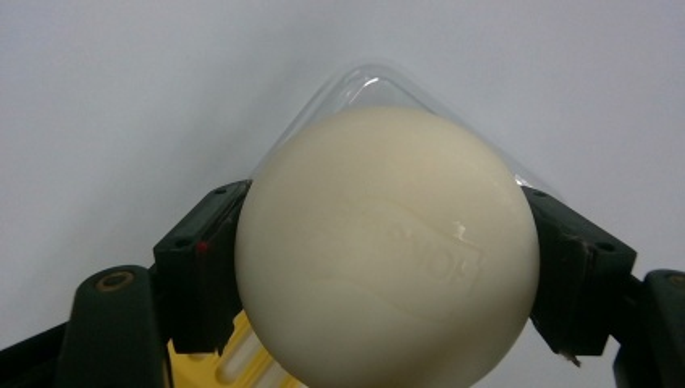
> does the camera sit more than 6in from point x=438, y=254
no
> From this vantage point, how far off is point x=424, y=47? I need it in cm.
18.3cm
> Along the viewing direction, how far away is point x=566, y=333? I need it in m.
0.070m
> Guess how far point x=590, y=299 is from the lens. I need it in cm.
6.8cm
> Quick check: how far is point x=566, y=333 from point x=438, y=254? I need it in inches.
1.2in
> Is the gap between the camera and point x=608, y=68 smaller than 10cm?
no
